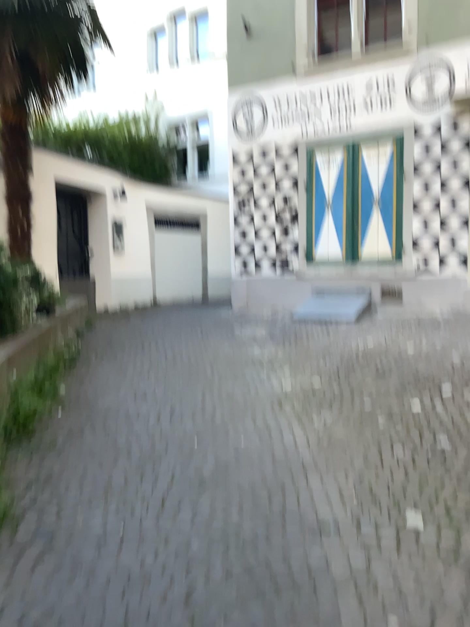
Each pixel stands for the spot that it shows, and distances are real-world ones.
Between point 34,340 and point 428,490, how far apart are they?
319cm

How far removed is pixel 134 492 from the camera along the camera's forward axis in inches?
98.8

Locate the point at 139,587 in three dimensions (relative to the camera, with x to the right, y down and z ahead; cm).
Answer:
(-34, 100, 186)

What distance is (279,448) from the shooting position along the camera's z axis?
309 centimetres

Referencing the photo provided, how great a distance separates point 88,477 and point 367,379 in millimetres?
2600

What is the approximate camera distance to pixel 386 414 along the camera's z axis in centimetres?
358

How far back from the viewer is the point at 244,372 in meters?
4.82

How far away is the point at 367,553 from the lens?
208 cm

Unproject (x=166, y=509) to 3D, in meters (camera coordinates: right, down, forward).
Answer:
(-0.31, 0.92, 2.37)

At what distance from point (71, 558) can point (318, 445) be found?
1590 millimetres

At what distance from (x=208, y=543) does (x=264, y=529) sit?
0.87 feet

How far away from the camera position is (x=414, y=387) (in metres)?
4.12

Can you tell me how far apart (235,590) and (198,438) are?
136 cm

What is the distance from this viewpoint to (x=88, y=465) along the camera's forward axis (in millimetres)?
2771

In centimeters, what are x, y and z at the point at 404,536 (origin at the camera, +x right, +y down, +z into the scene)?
(71, 95, 218)

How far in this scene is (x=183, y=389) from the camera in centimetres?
422

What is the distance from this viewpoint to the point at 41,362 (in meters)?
4.18

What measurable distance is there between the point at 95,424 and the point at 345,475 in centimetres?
161
